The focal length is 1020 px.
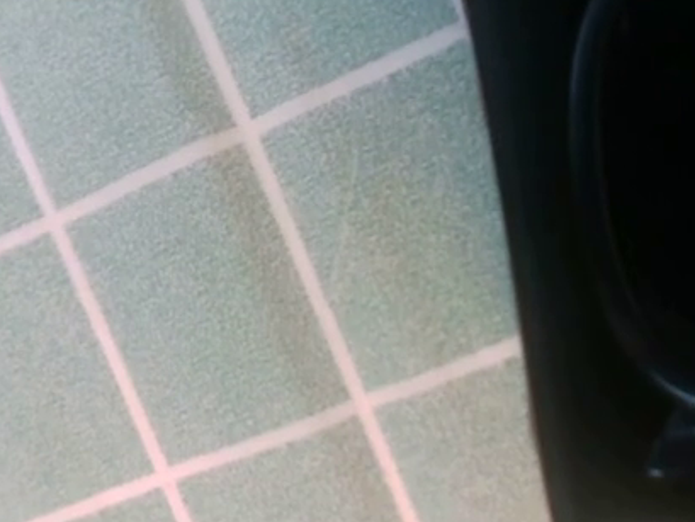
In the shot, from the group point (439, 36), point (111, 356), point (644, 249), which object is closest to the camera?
point (644, 249)

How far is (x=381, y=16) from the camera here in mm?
158

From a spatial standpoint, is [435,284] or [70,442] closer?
[435,284]

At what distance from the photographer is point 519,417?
158 millimetres

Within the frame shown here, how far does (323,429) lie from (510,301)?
0.038 meters

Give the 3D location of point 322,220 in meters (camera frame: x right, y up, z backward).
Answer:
(-0.004, 0.006, -0.164)

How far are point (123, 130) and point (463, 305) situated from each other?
0.063 metres

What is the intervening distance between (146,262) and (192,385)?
0.071ft

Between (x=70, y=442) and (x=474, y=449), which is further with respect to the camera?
(x=70, y=442)

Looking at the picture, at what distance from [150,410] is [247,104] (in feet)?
0.178

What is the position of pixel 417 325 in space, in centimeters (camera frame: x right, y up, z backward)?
(1.1, -1.0, -16.1)

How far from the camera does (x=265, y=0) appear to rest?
0.163 meters

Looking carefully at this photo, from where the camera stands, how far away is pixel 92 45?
6.75 inches

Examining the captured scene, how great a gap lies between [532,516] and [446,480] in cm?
1.5

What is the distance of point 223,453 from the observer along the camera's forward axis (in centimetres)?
17.2

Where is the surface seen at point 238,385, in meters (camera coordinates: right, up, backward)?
(-0.018, -0.021, -0.170)

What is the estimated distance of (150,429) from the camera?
0.176m

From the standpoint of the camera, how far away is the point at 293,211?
165 millimetres

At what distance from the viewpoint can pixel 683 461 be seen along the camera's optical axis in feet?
0.391

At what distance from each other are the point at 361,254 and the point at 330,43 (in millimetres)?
33

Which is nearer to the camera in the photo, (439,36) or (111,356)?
(439,36)

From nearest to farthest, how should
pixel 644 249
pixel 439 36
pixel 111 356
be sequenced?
pixel 644 249, pixel 439 36, pixel 111 356

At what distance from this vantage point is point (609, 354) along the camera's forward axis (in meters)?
0.123
